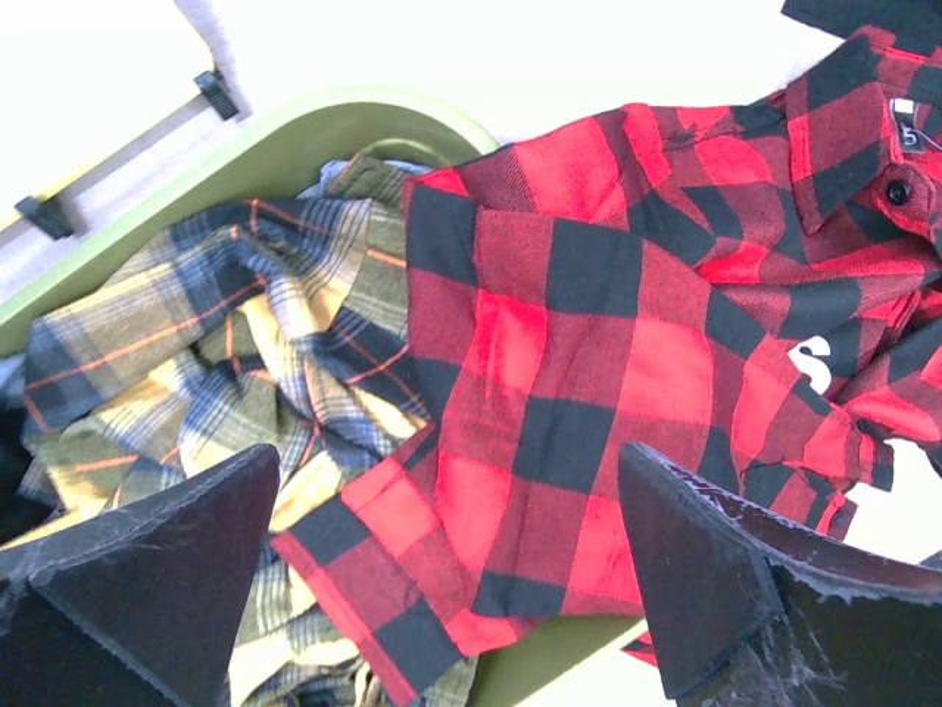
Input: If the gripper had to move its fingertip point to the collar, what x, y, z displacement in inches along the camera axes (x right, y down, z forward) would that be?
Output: [7.8, -5.7, 5.7]
